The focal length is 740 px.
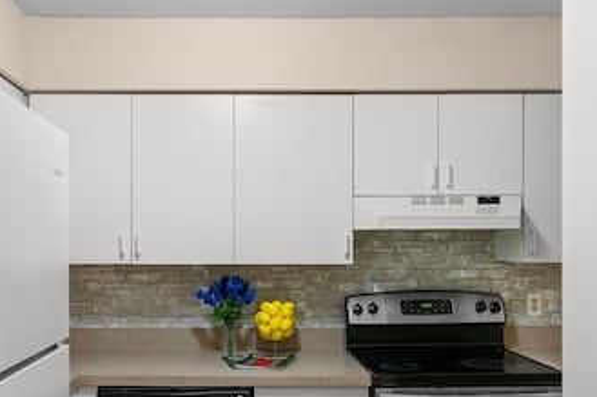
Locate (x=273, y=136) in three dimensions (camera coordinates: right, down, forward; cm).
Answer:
(-11, -26, 312)

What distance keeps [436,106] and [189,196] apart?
1111mm

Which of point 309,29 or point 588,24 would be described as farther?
point 309,29

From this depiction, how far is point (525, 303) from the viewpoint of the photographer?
11.5ft

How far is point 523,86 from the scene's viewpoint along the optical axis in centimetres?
322

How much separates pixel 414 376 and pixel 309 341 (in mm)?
721

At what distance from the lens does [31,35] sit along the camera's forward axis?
3.04 meters

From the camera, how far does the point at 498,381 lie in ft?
9.11

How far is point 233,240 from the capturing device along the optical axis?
308 cm

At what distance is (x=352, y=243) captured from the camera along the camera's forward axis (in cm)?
318

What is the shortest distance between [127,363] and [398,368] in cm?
110

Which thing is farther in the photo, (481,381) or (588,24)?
(481,381)

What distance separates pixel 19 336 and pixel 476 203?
2.26 meters

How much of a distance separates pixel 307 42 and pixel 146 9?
68 centimetres

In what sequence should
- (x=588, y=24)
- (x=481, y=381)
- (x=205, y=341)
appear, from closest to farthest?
(x=588, y=24) < (x=481, y=381) < (x=205, y=341)

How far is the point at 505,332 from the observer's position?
349 cm

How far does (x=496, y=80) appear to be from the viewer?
3213 mm

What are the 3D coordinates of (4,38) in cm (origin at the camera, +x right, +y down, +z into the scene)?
(-110, -60, 273)

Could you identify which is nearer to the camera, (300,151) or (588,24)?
(588,24)

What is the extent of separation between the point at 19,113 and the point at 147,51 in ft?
5.93

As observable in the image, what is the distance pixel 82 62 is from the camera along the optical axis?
3.06 metres

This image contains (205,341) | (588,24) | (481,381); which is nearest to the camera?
(588,24)

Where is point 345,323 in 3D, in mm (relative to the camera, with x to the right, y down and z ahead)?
(215, 579, 3386)
